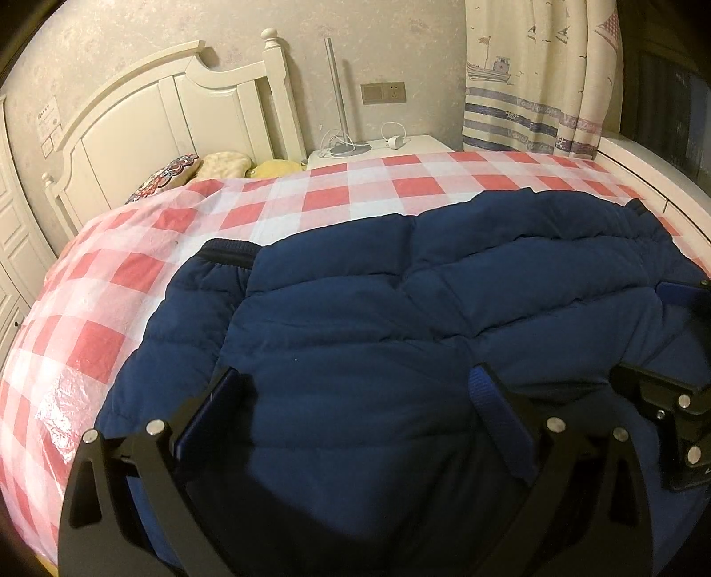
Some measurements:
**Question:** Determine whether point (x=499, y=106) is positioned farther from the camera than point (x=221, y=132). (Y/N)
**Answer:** N

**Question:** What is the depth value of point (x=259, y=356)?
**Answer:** 123 mm

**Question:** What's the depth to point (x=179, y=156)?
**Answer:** 905 mm

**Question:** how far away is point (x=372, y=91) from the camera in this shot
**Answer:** 875 mm

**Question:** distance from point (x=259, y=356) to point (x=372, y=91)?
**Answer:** 1121 mm

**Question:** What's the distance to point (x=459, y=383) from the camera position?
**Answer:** 104 mm

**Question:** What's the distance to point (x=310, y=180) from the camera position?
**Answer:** 380 mm

